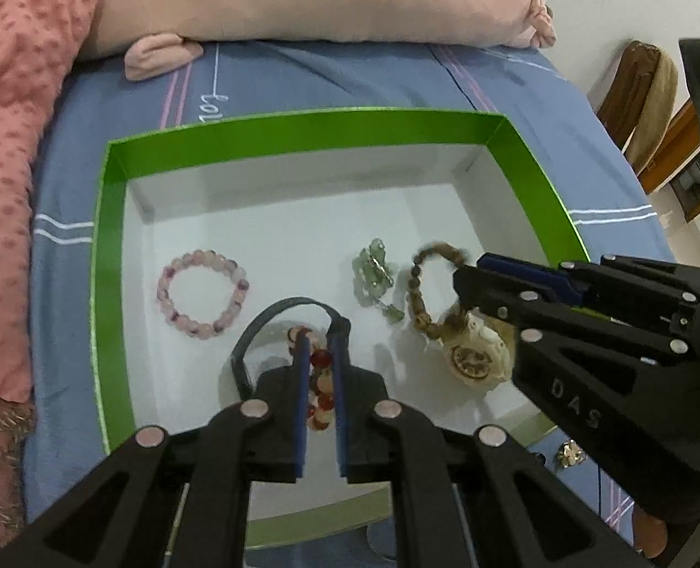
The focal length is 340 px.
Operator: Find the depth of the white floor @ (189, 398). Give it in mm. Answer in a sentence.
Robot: The scene depth at the white floor @ (189, 398) is 174 millimetres.
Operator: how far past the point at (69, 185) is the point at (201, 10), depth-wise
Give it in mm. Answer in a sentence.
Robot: The point at (201, 10) sits deeper in the scene than the point at (69, 185), by 35 millimetres.
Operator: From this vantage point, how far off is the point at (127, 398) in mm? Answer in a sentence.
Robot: Looking through the camera, the point at (127, 398) is about 128 millimetres away.
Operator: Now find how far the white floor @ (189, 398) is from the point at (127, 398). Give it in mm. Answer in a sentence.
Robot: The segment joining the point at (127, 398) and the white floor @ (189, 398) has a length of 48 millimetres.
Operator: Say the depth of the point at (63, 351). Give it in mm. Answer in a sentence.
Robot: The point at (63, 351) appears at a camera distance of 160 millimetres.
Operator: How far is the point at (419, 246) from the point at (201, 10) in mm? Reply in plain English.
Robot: Straight-line distance, the point at (419, 246) to the point at (201, 10): 313 millimetres.
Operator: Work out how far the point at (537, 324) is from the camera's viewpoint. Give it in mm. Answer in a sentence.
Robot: Looking through the camera, the point at (537, 324) is about 104 millimetres away.
